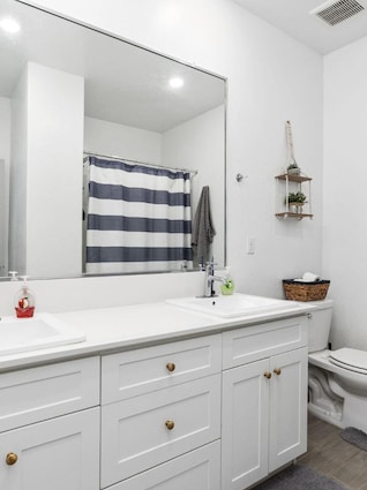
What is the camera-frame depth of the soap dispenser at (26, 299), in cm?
145.2
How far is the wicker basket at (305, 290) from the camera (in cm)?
249.4
